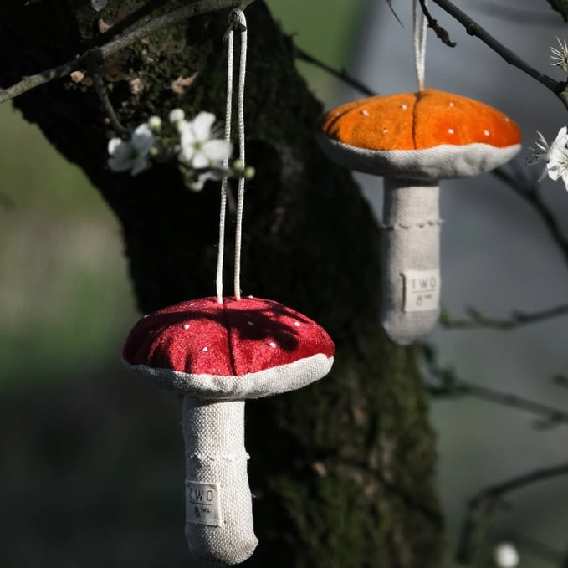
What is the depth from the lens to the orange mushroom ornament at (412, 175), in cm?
177.7
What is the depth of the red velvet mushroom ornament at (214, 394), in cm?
171.7
